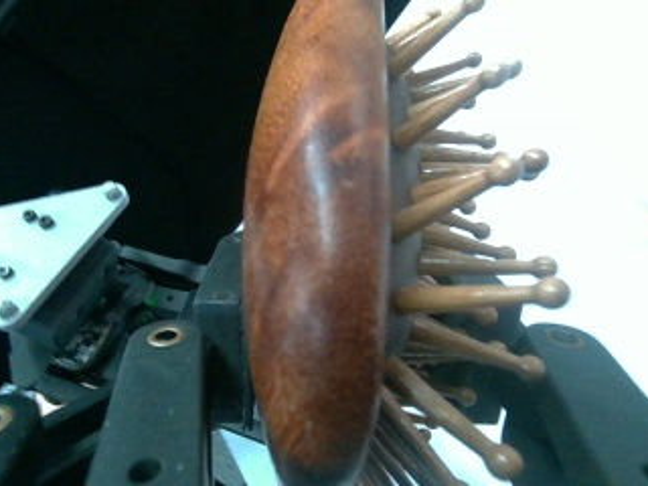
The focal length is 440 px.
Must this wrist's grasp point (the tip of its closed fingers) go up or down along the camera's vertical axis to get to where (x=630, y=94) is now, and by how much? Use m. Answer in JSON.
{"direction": "up", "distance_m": 0.101}

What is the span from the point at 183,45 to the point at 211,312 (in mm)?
1164

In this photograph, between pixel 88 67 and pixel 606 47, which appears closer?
pixel 606 47

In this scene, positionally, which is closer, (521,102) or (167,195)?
(521,102)

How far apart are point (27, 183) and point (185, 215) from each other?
1.306 feet

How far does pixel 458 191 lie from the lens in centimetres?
6.5

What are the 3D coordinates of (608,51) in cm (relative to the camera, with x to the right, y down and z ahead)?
(19.8, -13.4, 31.9)

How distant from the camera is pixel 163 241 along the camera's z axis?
123.1cm

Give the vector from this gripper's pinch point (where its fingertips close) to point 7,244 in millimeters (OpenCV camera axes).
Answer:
(-111, -6, 32)

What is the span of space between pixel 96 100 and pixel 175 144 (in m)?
0.22

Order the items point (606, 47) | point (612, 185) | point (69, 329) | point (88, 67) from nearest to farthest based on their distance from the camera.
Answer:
1. point (69, 329)
2. point (612, 185)
3. point (606, 47)
4. point (88, 67)

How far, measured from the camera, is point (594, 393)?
64 millimetres

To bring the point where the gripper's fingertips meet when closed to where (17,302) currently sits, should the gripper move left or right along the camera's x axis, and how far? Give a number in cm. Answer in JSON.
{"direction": "left", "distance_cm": 10.3}

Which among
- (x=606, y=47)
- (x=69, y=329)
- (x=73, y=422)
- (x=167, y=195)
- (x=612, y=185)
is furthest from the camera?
(x=167, y=195)

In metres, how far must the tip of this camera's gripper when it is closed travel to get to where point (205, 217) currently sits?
1.22

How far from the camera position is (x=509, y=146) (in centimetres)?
33.2

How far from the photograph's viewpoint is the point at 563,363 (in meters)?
0.07

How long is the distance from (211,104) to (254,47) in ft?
0.62

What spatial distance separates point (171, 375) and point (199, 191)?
122.9cm

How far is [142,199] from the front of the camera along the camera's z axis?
1.16 metres

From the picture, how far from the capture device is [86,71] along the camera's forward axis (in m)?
0.97

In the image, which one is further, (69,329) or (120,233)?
(120,233)

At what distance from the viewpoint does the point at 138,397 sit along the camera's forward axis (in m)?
0.06

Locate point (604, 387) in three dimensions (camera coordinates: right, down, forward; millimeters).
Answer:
(40, 21, 66)

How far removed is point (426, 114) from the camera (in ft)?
0.23

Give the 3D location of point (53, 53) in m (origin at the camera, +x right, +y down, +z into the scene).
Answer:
(-0.593, -0.416, 0.920)

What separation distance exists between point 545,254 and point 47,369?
0.879 feet
